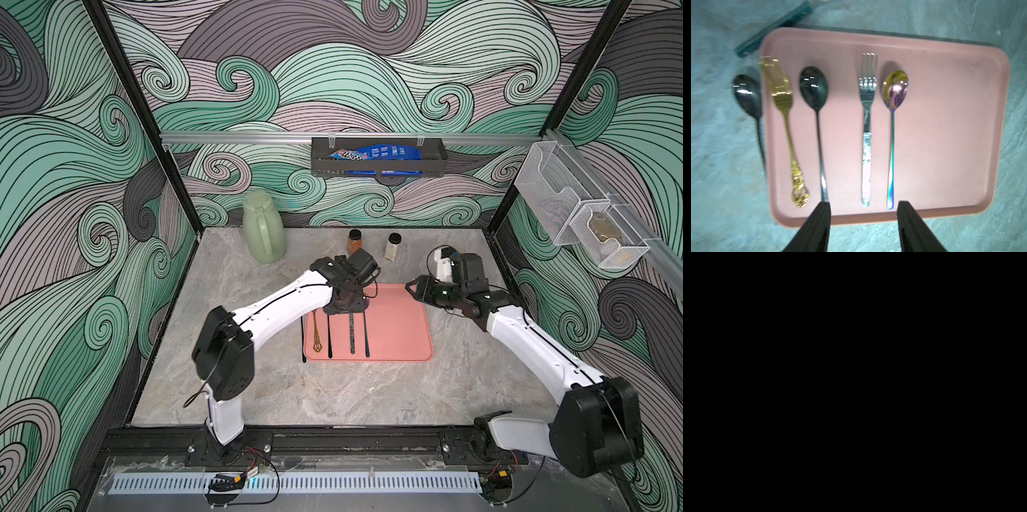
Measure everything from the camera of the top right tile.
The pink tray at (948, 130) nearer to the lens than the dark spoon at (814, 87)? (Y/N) N
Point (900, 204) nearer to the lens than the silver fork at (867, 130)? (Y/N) Y
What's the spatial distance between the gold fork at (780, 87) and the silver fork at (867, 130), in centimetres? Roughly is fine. 14 cm
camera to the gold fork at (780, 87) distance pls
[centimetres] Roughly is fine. 21 cm
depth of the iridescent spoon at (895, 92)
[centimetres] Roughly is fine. 21 cm
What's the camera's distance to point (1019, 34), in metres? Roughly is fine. 0.24 m
